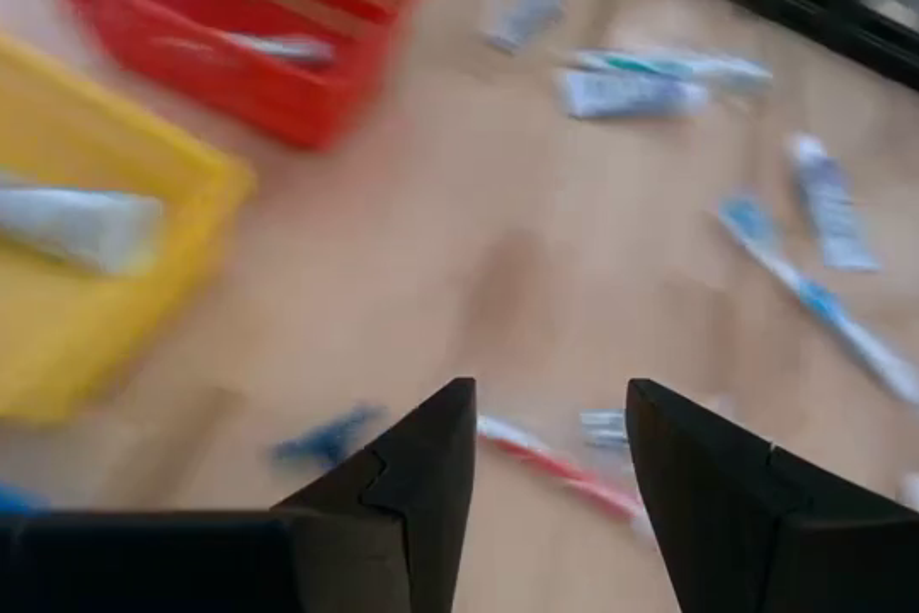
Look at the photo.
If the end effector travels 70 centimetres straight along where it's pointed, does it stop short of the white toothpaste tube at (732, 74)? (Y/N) N
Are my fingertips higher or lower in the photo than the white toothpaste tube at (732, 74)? lower
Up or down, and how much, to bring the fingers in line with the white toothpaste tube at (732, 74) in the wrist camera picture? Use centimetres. up by 8.3
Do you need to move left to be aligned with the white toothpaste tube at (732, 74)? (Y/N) N
